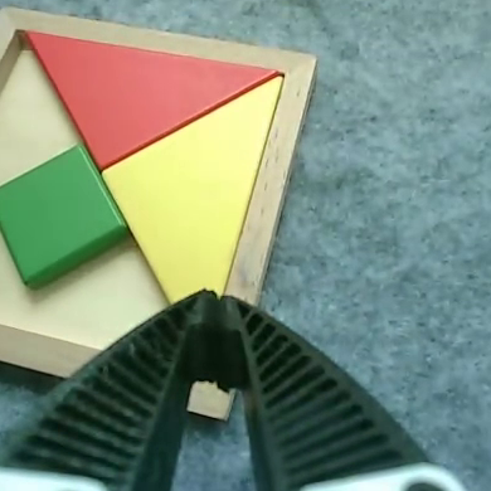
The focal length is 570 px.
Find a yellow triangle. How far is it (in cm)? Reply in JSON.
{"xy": [195, 207], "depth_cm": 17.4}
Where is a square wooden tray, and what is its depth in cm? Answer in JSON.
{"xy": [295, 125], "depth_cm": 18.3}
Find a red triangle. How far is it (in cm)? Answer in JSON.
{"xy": [132, 90], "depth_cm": 19.3}
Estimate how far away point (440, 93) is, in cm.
19.1
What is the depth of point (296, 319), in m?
0.164
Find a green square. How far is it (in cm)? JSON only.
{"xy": [56, 214], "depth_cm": 17.5}
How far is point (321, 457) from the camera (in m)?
0.082
